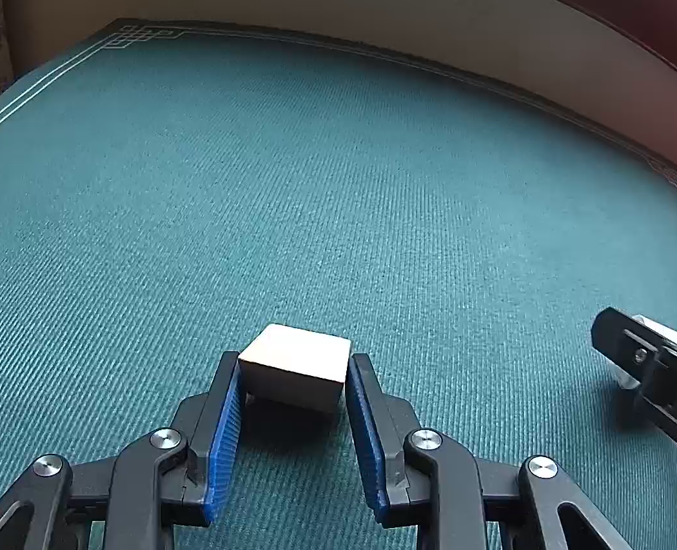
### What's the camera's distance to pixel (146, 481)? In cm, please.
approx. 6.2 cm

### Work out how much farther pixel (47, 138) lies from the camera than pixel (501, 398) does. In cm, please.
approx. 5.0 cm

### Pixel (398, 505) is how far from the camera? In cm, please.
approx. 6.8 cm

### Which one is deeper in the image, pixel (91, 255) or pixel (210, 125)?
pixel (210, 125)

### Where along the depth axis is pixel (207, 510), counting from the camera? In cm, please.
approx. 6.4 cm

